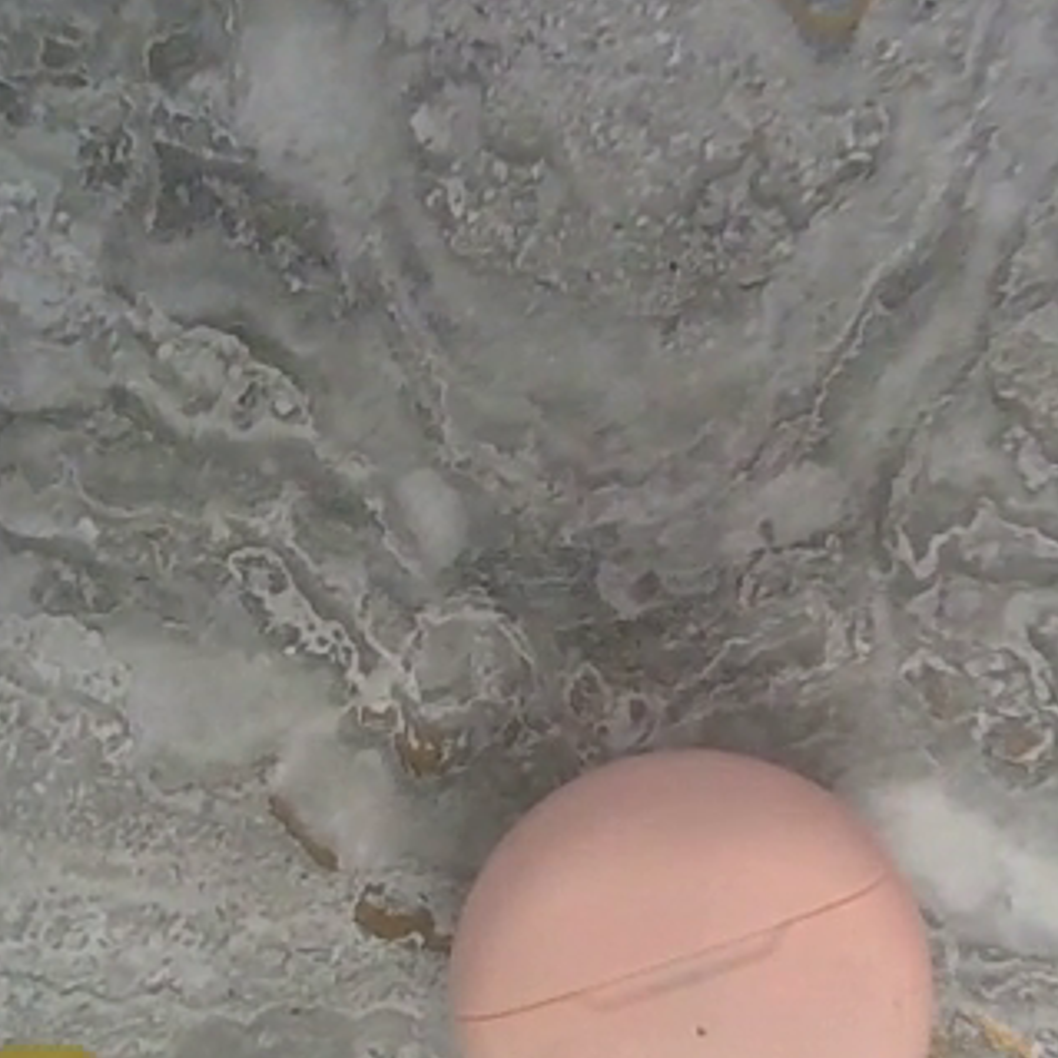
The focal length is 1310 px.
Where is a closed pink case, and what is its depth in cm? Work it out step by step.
Position in the image: (691, 993)
Edge pixels: (455, 1024), (929, 965)
Apparent size = sqrt((929 - 455)^2 + (1024 - 965)^2) = 478 px
True size: about 4.7 cm
Distance = focal length * true size / apparent size = 1310 * 4.7 / 478 = 12.9 cm
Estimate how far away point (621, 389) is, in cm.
14.3
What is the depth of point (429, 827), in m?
0.145
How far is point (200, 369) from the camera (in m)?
0.142
